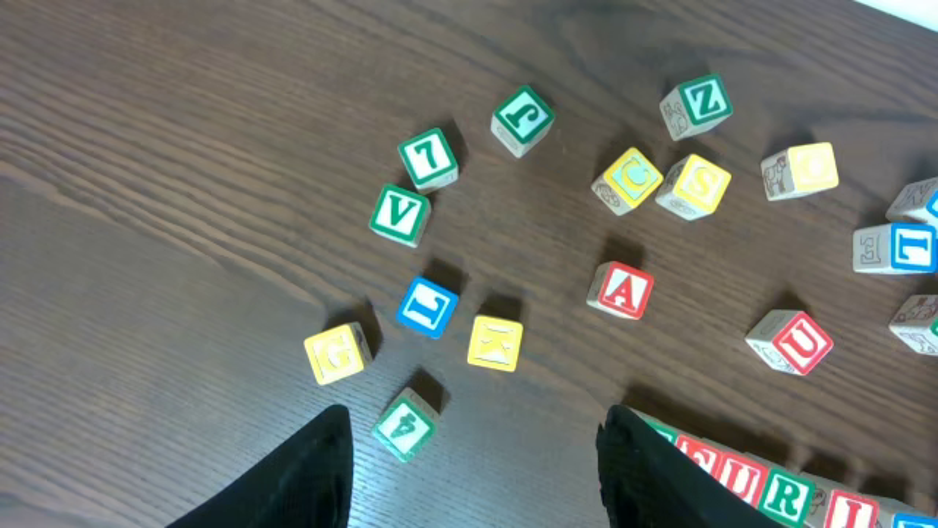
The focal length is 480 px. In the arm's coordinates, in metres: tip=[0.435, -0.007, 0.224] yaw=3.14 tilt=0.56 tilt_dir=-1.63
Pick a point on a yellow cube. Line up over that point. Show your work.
Yellow cube: at (496, 332)
Spot straight below the gripper: (456, 347)
Gap right in the image ~ 0.024 m
Gap up in the image ~ 0.012 m
Image right, in the arm's axes = (cos(yaw), sin(yaw)) = (cos(3.14), sin(3.14)) = (-1.000, 0.002)
Image up, in the arm's axes = (-sin(yaw), cos(yaw)) = (-0.002, -1.000)
Move = gap right * image right + gap up * image up = 0.024 * (-1.000, 0.002) + 0.012 * (-0.002, -1.000) = (-0.024, -0.012) m
New position = tip + move = (0.435, -0.007) + (-0.024, -0.012) = (0.411, -0.019) m
Length of the move = sqrt((-0.024)**2 + (-0.012)**2) = 0.027 m
Lined up to begin with (within 0.02 m)? 0.027 >= 0.02, so no
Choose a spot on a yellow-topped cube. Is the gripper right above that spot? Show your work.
Yellow-topped cube: at (626, 184)
Spot straight below the gripper: (456, 347)
Gap right in the image ~ 0.107 m
Gap up in the image ~ 0.106 m
Image right, in the arm's axes = (cos(yaw), sin(yaw)) = (cos(3.14), sin(3.14)) = (-1.000, 0.002)
Image up, in the arm's axes = (-sin(yaw), cos(yaw)) = (-0.002, -1.000)
Move = gap right * image right + gap up * image up = 0.107 * (-1.000, 0.002) + 0.106 * (-0.002, -1.000) = (-0.107, -0.106) m
New position = tip + move = (0.435, -0.007) + (-0.107, -0.106) = (0.328, -0.113) m
Length of the move = sqrt((-0.107)**2 + (-0.106)**2) = 0.151 m
Lined up (within 0.02 m)? 0.151 >= 0.02, so no
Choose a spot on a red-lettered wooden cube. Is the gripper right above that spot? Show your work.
Red-lettered wooden cube: at (620, 288)
Spot straight below the gripper: (456, 347)
Gap right in the image ~ 0.102 m
Gap up in the image ~ 0.039 m
Image right, in the arm's axes = (cos(yaw), sin(yaw)) = (cos(3.14), sin(3.14)) = (-1.000, 0.002)
Image up, in the arm's axes = (-sin(yaw), cos(yaw)) = (-0.002, -1.000)
Move = gap right * image right + gap up * image up = 0.102 * (-1.000, 0.002) + 0.039 * (-0.002, -1.000) = (-0.102, -0.039) m
New position = tip + move = (0.435, -0.007) + (-0.102, -0.039) = (0.333, -0.046) m
Length of the move = sqrt((-0.102)**2 + (-0.039)**2) = 0.109 m
Lined up (within 0.02 m)? 0.109 >= 0.02, so no
